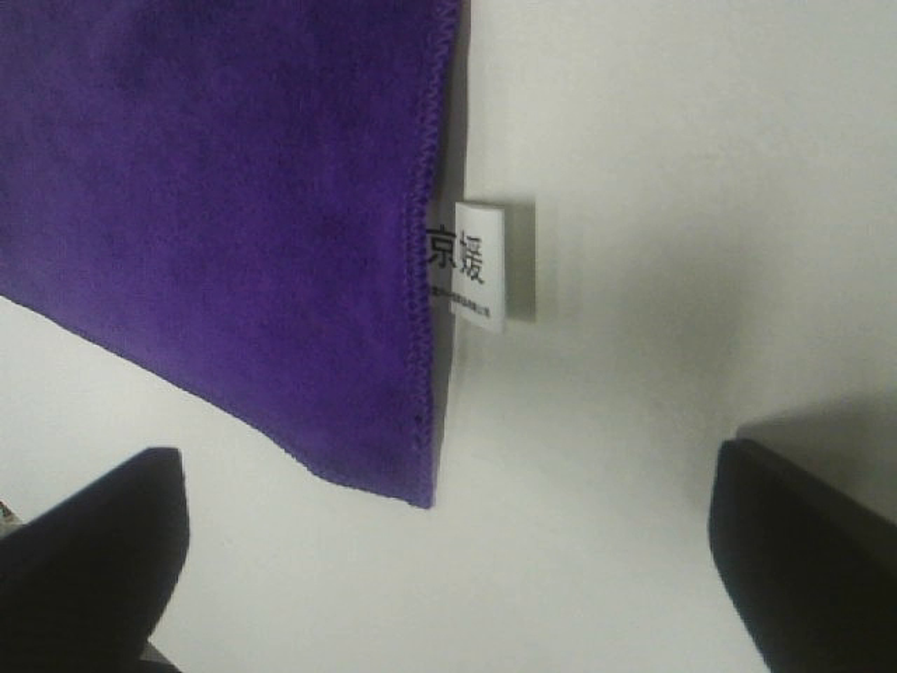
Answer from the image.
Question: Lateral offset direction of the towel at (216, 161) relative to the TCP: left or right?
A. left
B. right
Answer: A

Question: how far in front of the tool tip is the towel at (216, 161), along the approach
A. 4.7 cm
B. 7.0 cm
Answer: B

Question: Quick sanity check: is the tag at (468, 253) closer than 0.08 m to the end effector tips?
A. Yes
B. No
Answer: A

